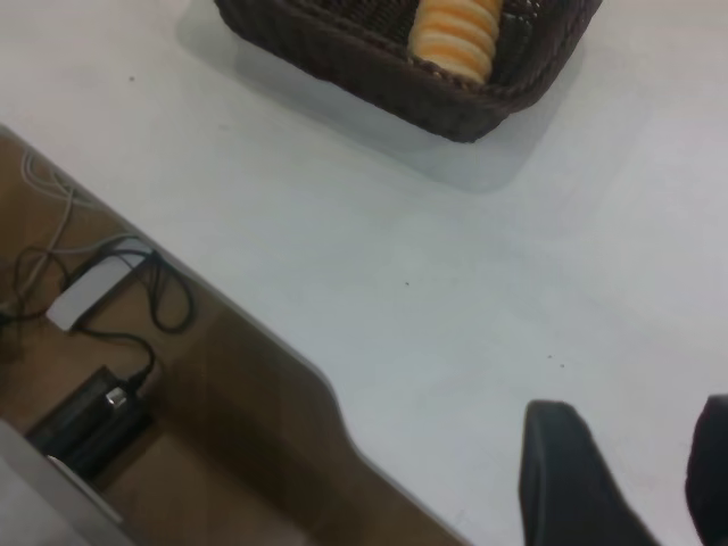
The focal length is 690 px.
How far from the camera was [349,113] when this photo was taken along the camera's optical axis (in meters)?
0.530

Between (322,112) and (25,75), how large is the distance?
0.229 meters

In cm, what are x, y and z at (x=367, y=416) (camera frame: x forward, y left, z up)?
(42.6, -0.6, -8.5)

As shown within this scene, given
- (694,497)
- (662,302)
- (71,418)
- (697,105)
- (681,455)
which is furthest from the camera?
(71,418)

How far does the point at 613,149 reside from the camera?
52.7cm

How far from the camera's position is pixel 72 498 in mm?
685

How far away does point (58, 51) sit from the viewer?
1.790ft

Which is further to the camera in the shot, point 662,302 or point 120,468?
point 120,468

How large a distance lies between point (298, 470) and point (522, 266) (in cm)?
85.4

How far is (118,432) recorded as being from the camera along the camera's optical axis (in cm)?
119.7

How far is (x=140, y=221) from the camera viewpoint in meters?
0.480

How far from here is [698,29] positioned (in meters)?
0.587

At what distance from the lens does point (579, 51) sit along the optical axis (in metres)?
0.570

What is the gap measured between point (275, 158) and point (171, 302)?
36.28 inches

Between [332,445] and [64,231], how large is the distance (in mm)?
702

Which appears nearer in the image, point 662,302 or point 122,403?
point 662,302

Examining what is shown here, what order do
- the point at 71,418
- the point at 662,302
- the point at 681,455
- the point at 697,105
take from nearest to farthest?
1. the point at 681,455
2. the point at 662,302
3. the point at 697,105
4. the point at 71,418

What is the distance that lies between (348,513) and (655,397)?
0.851m

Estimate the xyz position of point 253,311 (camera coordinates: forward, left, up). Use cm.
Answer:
(45.4, 6.9, -2.1)

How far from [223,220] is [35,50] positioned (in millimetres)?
218

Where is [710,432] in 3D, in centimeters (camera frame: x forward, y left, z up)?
(12.2, -6.2, -2.7)

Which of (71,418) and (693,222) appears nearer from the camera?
(693,222)

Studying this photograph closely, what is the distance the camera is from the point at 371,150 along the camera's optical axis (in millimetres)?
516
